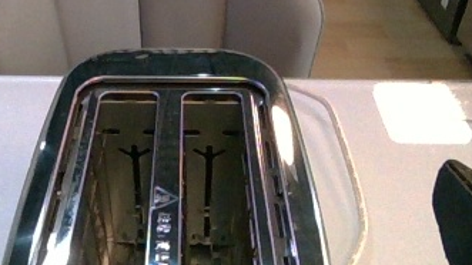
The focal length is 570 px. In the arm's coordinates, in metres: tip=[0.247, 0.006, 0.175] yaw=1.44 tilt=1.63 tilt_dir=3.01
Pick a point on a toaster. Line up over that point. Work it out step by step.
Toaster: pixel (163, 232)
Going straight down, the gripper lands: below the picture
Gap right in the picture ~ -0.007 m
Gap up in the picture ~ 0.120 m
Picture right, in the arm's axes = (cos(yaw), sin(yaw)) = (cos(1.44), sin(1.44)) = (0.130, 0.991)
Picture up, in the arm's axes = (-sin(yaw), cos(yaw)) = (-0.991, 0.130)
Move = gap right * picture right + gap up * picture up = -0.007 * (0.130, 0.991) + 0.120 * (-0.991, 0.130) = (-0.120, 0.009) m
Target = tip + move = (0.247, 0.006) + (-0.120, 0.009) = (0.127, 0.015) m
Distance to move = sqrt((-0.120)**2 + 0.009**2) = 0.120 m
Lined up before moving (within 0.02 m)? 0.120 >= 0.02, so no
